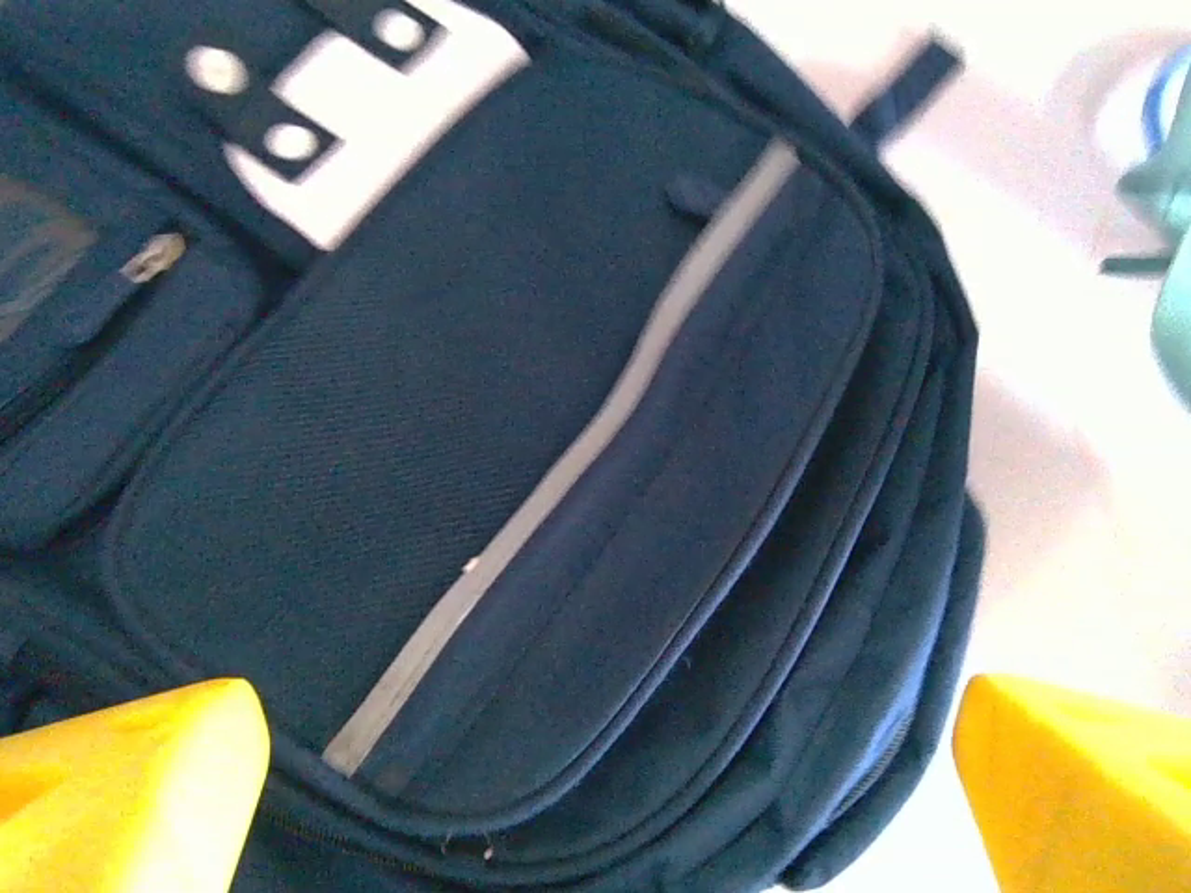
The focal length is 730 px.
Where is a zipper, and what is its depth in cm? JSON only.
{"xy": [88, 335], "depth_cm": 22.5}
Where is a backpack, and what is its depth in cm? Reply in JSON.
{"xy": [486, 363], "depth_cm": 21.4}
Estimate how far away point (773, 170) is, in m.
0.241
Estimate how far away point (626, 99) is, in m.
0.258
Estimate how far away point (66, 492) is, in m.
0.209
